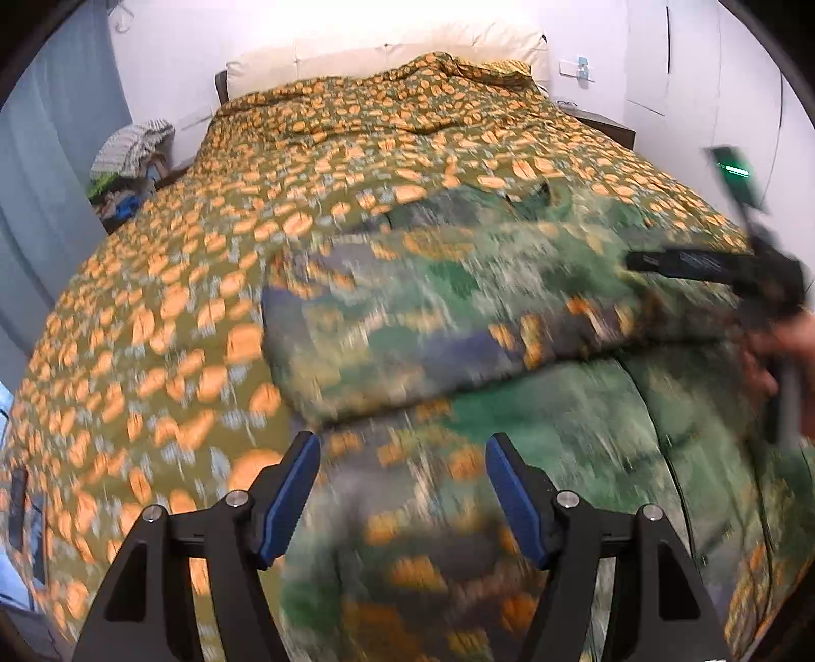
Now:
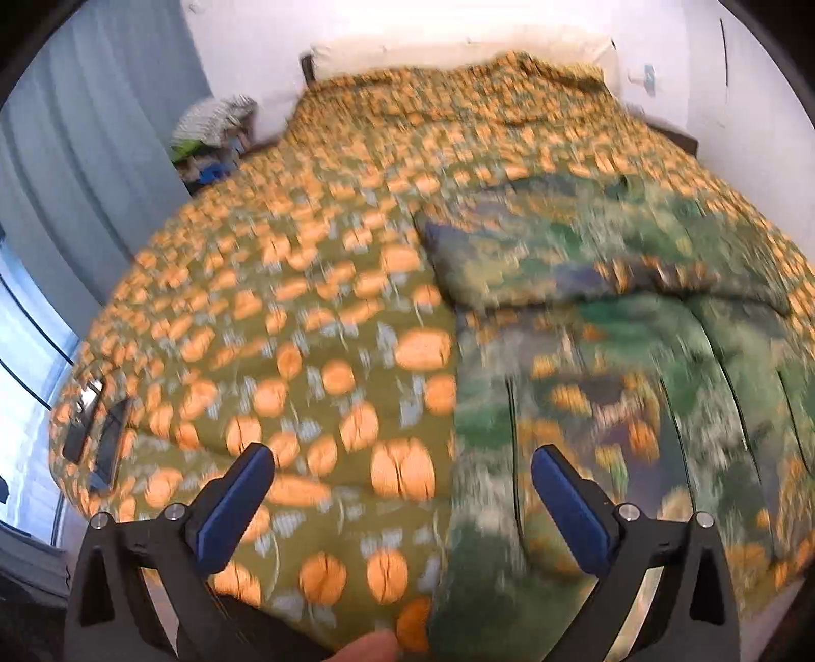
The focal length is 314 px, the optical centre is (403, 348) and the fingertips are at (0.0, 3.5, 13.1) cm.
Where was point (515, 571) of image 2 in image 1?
out of view
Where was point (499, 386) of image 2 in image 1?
[323, 556]
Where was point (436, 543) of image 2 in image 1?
out of view
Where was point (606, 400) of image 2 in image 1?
[471, 574]
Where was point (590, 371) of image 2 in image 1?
[450, 533]
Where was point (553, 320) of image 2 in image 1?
[412, 439]
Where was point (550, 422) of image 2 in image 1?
[385, 607]
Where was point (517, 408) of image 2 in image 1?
[343, 589]
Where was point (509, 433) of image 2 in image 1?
[334, 619]
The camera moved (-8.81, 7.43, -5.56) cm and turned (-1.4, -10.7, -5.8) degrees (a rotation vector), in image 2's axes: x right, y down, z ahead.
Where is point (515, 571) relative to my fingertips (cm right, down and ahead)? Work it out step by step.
Same point in image 1: out of view, so can't triangulate
Depth: about 11.7 cm
Right of the camera: about 5.5 cm
Down from the camera: about 10.9 cm
From the fingertips = (right, down, depth) - fingertips = (5.5, 10.9, 11.7) - (0.0, 3.5, 13.1) = (5.5, 7.4, -1.4) cm
Is that point where the fingertips would close? no
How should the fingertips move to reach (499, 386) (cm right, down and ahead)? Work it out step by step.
Same point in image 1: (323, 556)
Lens distortion: too large to triangulate
Depth: about 19.8 cm
Right of the camera: about 6.3 cm
Down from the camera: about 2.5 cm
From the fingertips = (right, down, depth) - fingertips = (6.3, 2.5, 19.8) - (0.0, 3.5, 13.1) = (6.3, -1.0, 6.7) cm
Is that point where the fingertips would close? no
